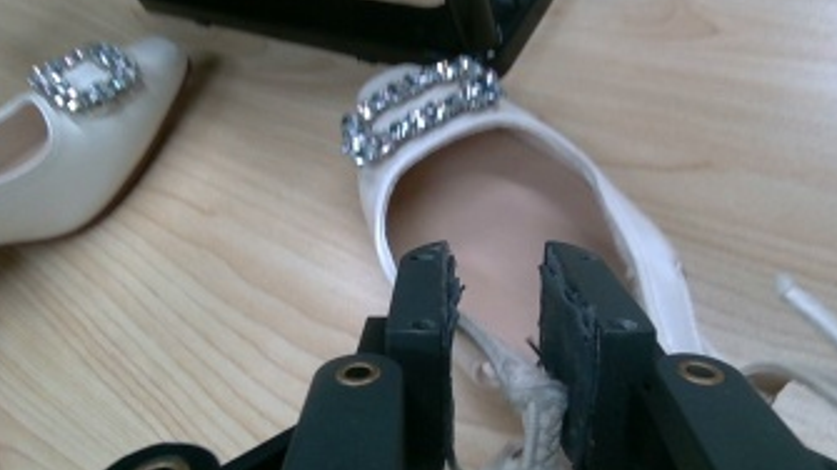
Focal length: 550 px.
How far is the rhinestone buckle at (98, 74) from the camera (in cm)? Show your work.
Real size: about 4.1 cm
Edges: (46, 97), (133, 60)
Size in pixels = sqrt((133 - 46)^2 + (97 - 60)^2) = 95 px
Distance from the camera = focal length * real size / size in pixels = 550 * 4.1 / 95 = 23.7 cm
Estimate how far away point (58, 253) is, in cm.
26.7
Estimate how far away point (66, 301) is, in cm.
25.0
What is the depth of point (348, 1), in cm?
27.2
